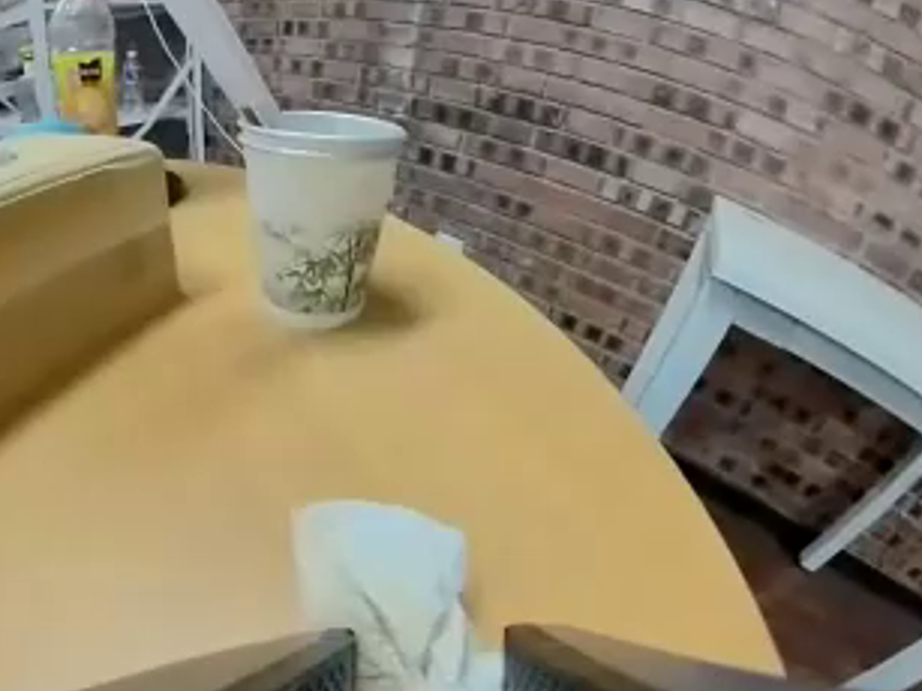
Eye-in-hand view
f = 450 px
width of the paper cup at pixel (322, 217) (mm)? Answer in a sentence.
From the image, the width of the paper cup at pixel (322, 217) is estimated at 62 millimetres.
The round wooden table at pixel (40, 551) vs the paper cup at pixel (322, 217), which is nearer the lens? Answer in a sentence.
Depth-wise, of the round wooden table at pixel (40, 551) and the paper cup at pixel (322, 217), the nearer is the round wooden table.
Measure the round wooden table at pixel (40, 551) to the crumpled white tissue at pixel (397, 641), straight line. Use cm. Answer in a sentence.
The round wooden table at pixel (40, 551) and the crumpled white tissue at pixel (397, 641) sit about 12.0 centimetres from each other.
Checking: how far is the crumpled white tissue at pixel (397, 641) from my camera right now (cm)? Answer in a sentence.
The crumpled white tissue at pixel (397, 641) lies at roughly 10.9 centimetres from the camera.
